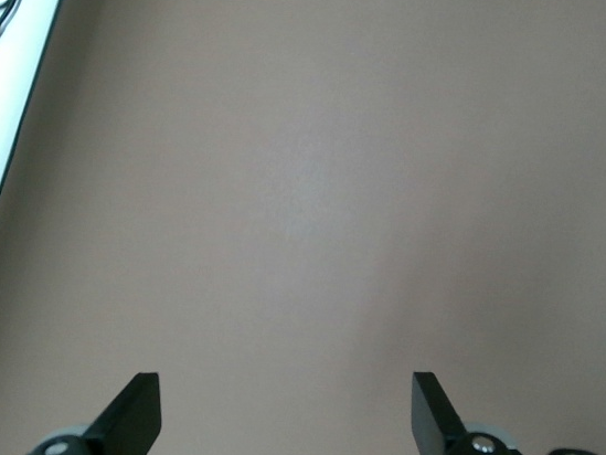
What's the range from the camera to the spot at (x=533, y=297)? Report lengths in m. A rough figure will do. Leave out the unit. 0.43
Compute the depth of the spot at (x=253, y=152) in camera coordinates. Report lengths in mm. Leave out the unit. 480
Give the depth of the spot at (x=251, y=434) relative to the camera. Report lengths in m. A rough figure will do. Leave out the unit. 0.49
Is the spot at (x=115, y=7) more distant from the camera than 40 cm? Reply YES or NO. YES
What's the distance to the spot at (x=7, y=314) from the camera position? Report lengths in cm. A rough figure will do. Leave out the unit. 54
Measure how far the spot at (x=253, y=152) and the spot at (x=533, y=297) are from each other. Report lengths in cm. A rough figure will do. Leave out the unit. 34
